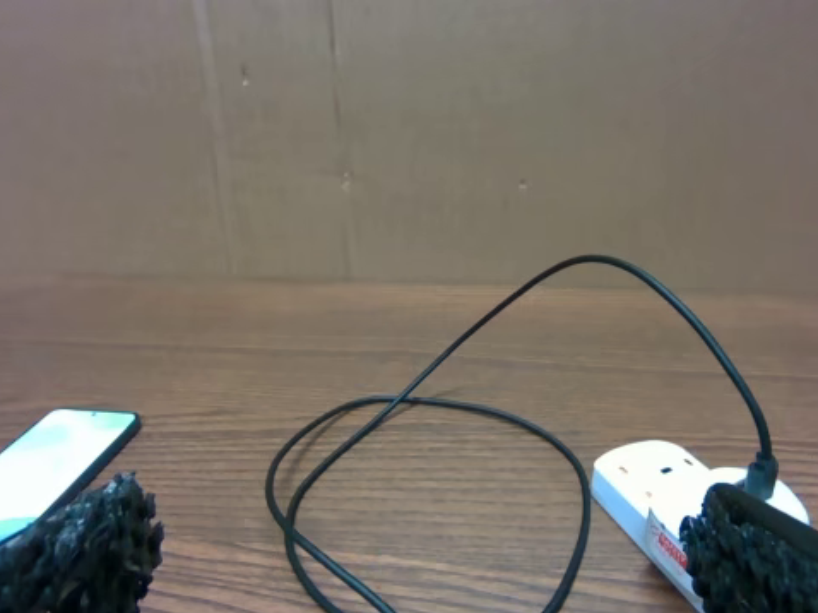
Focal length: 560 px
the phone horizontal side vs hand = Left.
